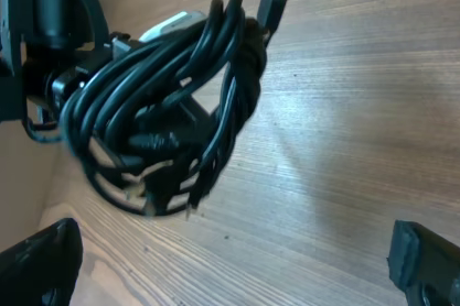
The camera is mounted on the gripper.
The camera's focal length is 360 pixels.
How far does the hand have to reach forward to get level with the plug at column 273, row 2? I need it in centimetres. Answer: 10
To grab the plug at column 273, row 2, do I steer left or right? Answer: right
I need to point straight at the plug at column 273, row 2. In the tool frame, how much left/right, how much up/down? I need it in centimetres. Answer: 1 to the right / 5 up
